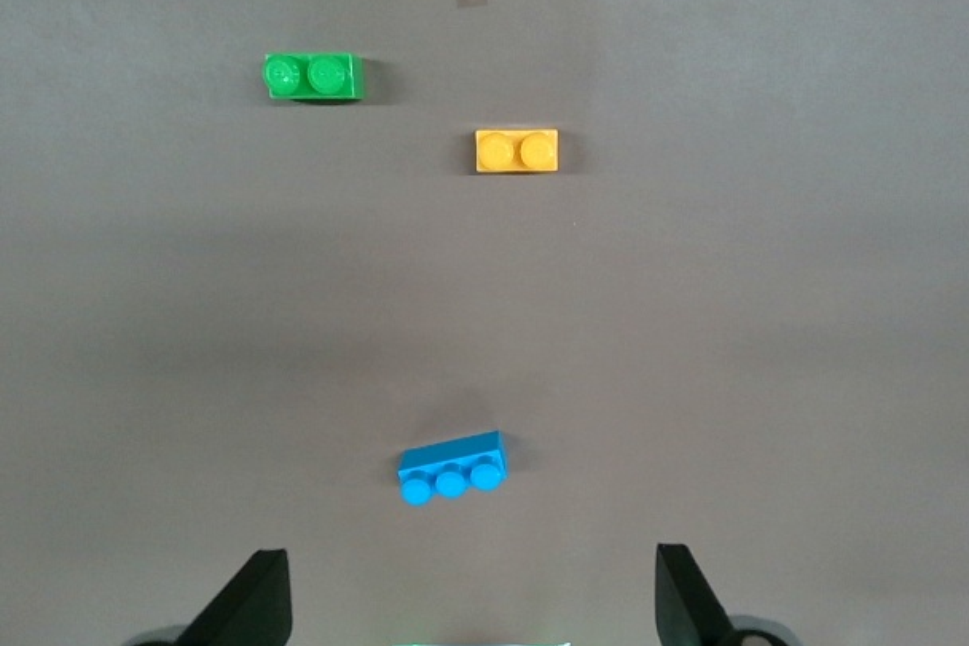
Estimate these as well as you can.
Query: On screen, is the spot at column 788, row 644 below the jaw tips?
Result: Yes.
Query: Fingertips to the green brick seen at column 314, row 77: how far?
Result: 38.9 cm.
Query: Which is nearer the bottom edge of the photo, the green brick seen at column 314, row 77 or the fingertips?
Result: The fingertips.
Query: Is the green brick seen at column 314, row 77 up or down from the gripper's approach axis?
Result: Up.
